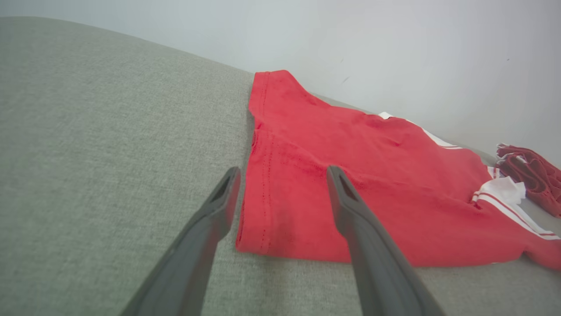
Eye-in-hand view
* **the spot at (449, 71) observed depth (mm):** 533
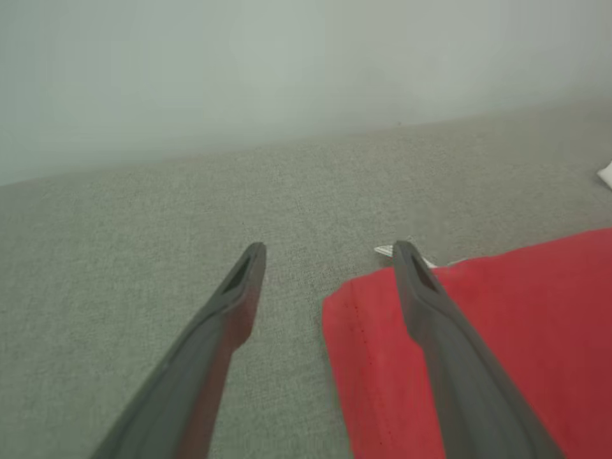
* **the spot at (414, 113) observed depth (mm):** 445
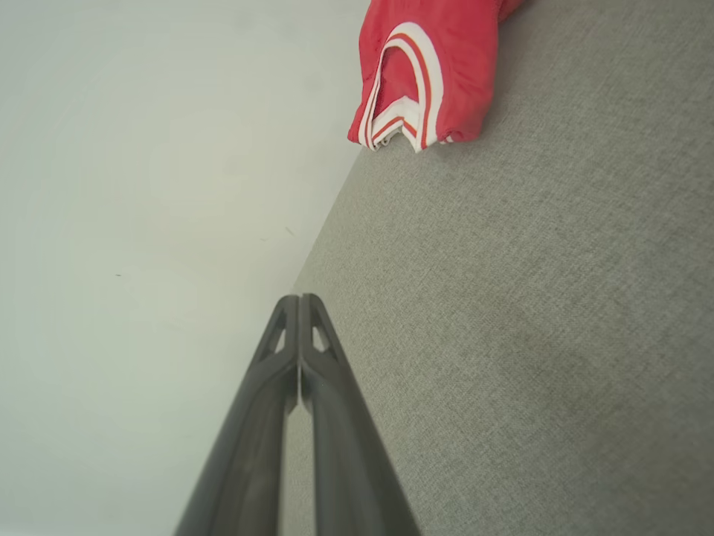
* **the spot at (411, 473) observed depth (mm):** 200
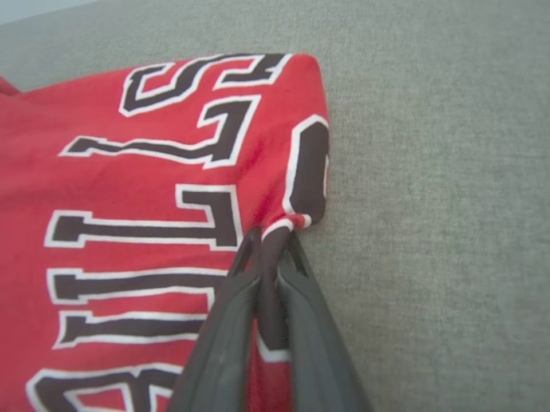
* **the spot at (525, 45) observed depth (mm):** 134
